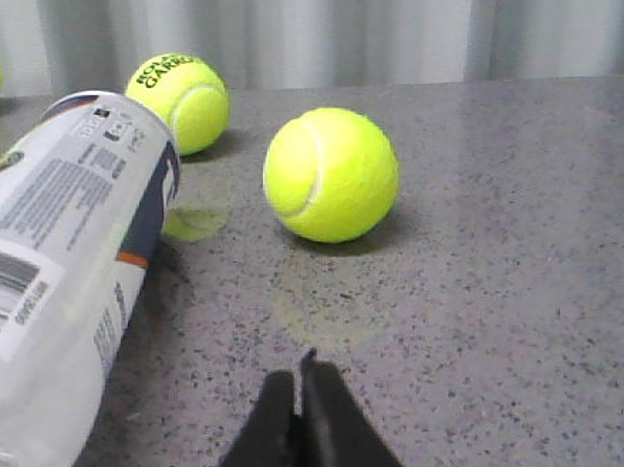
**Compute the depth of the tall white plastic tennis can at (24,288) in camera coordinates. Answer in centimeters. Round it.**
19 cm

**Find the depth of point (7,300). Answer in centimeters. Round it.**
19 cm

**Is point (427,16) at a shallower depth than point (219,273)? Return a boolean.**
false

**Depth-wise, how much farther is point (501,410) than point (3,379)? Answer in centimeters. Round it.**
7 cm

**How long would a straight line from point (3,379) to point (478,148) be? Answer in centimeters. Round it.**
37 cm

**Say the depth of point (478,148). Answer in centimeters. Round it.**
48 cm

